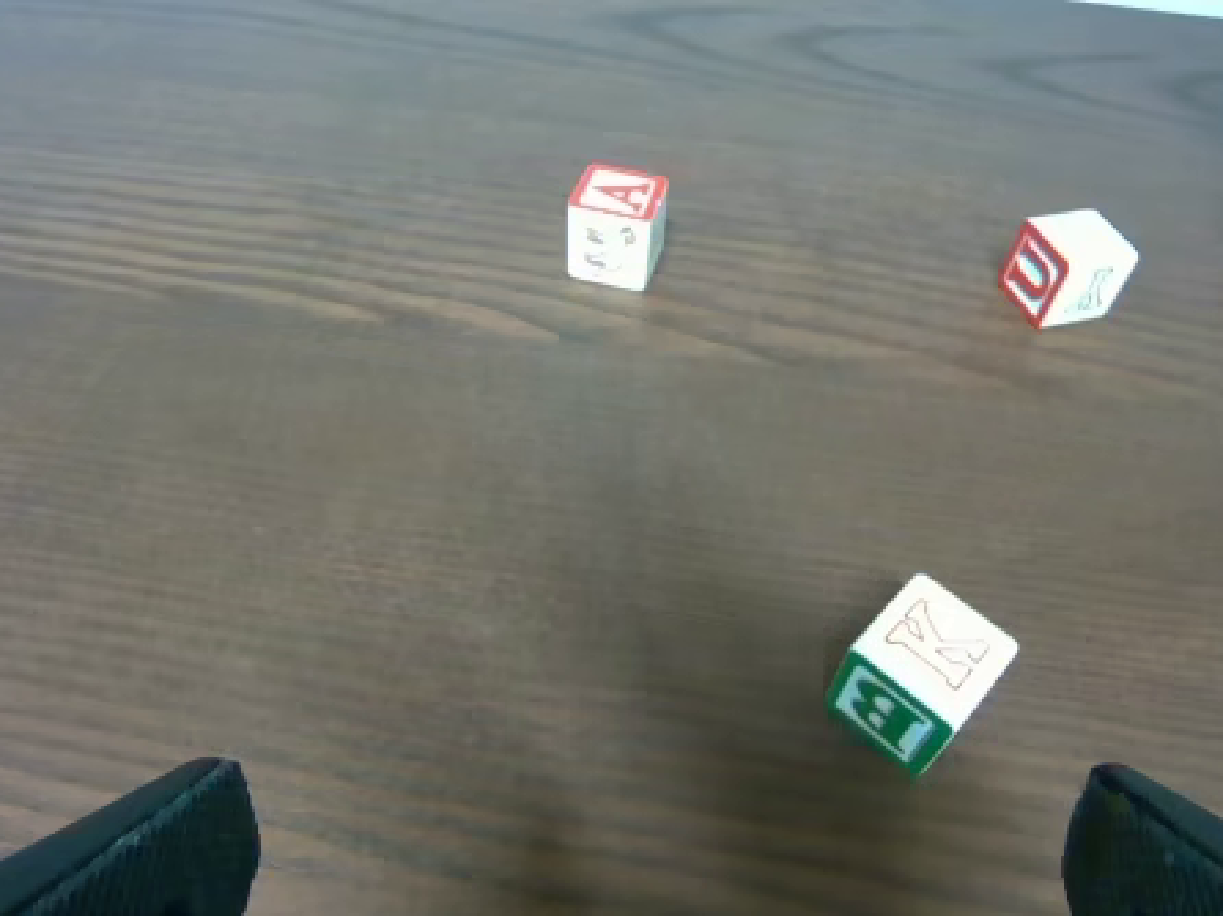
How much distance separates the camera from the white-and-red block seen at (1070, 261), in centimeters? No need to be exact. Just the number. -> 31
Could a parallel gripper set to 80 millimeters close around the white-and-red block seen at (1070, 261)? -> yes
